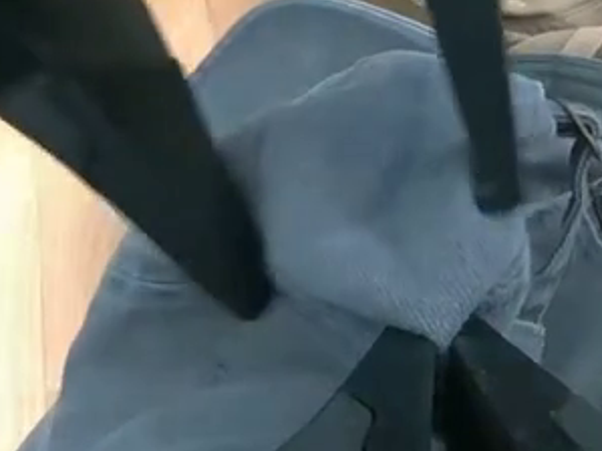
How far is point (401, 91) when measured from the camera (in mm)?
123

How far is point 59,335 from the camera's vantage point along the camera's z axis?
30.8cm

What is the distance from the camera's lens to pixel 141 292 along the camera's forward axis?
144 millimetres

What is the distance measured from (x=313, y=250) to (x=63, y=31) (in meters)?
0.059

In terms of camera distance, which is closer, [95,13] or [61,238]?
[95,13]

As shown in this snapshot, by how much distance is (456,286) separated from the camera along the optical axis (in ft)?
0.344

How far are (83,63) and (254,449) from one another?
0.249 ft

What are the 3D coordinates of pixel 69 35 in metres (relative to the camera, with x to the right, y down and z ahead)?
(-0.040, -0.033, 0.120)

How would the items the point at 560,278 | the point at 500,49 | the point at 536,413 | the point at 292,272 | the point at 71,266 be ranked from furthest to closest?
the point at 71,266 > the point at 560,278 > the point at 292,272 > the point at 500,49 > the point at 536,413

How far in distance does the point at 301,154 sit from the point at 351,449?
78mm

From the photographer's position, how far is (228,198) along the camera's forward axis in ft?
0.424

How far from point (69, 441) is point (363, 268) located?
0.241 feet

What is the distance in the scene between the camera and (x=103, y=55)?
0.124 metres

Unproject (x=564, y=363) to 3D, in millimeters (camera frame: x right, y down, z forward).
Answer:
(100, 52, 238)

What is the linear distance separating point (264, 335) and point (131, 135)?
1.78 inches

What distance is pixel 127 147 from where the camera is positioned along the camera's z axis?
12.0cm

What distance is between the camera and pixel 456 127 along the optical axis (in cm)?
11.8

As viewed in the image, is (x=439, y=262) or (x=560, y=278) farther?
(x=560, y=278)

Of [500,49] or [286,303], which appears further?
[286,303]

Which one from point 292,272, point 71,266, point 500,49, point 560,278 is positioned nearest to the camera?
point 500,49

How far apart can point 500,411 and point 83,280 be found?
277mm

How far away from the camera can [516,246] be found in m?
0.109

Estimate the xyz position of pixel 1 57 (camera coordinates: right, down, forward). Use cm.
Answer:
(-5.0, -2.8, 11.6)
